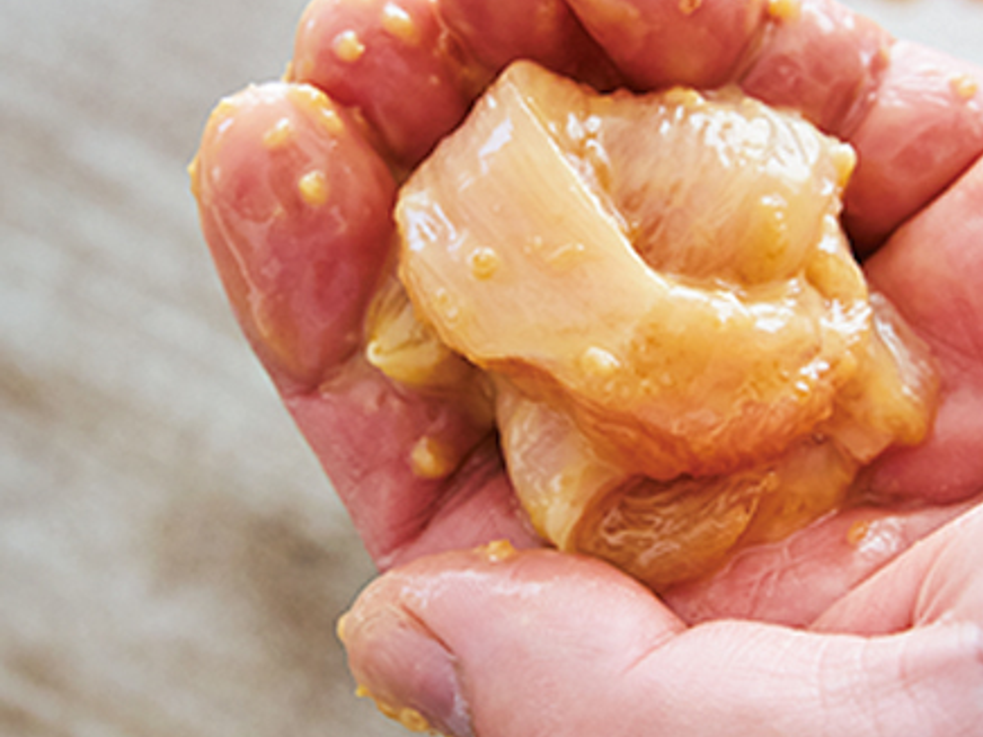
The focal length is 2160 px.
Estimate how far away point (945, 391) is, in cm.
28.3
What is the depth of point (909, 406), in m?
0.27
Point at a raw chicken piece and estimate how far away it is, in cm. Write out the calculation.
Position in the image: (652, 314)
Edges: (449, 138), (851, 481)
Apparent size = √((851 - 449)² + (481 - 138)²) = 528 px
True size ≈ 6.3 cm
Distance from the camera = focal length × true size / apparent size = 2160 × 6.3 / 528 = 25.8 cm
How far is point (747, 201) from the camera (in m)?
0.26
